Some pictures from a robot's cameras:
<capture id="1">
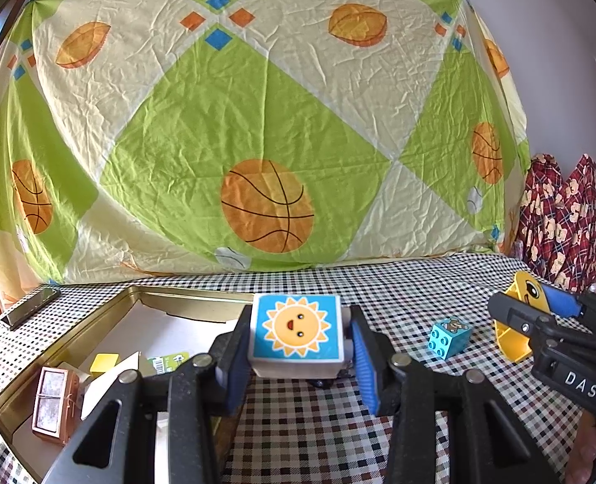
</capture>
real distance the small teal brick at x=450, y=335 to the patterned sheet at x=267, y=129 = 38.4 centimetres.
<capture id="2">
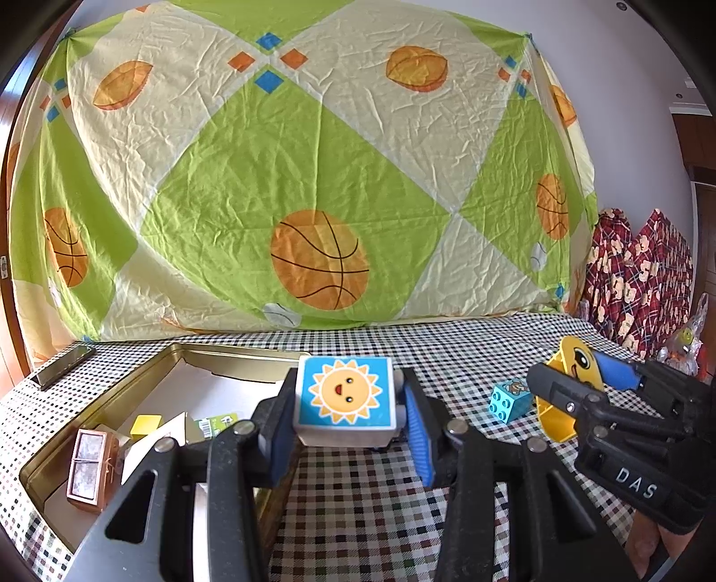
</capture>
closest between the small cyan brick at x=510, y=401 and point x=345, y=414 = Point x=345, y=414.
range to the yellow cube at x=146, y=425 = 17.7 centimetres.
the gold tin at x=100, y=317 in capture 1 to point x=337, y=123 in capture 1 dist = 45.8 centimetres.
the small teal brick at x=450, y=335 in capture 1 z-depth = 21.7 centimetres.
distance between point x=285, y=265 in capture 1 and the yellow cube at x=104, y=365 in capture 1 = 34.2 centimetres.
